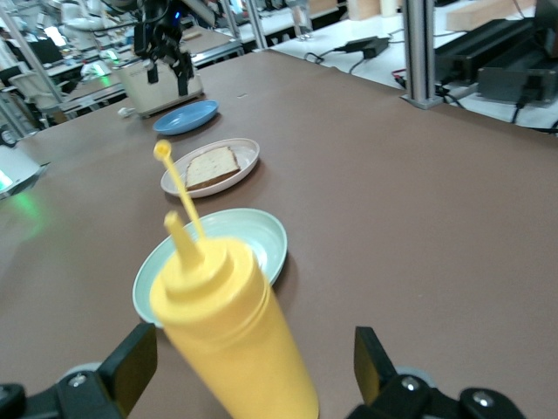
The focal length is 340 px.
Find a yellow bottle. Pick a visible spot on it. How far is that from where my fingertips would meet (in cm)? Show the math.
Where the fingertips would meet: at (259, 334), depth ≈ 16.4 cm
Yellow bottle: at (231, 341), depth ≈ 15.9 cm
Forward = object depth - fingertip depth = 15.9 - 16.4 = -0.5 cm
Right of the fingertips ≈ -1.3 cm
Down from the fingertips ≈ 0.2 cm
Total distance = sqrt(forward^2 + right^2 + down^2) = sqrt((-0.5)^2 + (-1.3)^2 + 0.2^2) = 1.4 cm
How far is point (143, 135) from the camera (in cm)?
101.5
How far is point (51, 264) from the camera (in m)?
0.562
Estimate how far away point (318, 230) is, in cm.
44.4
